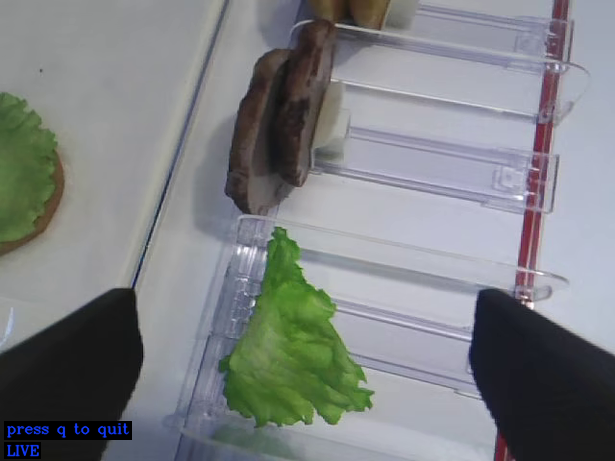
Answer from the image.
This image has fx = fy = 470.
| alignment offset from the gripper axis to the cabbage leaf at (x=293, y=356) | 7 mm left; 63 mm down |
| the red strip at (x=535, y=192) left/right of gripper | Right |
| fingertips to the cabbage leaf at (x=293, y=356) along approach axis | 76 mm |
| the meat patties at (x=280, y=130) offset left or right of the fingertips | 14 mm left |
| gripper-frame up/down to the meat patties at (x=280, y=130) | 30 mm up |
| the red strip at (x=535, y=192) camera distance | 297 mm |
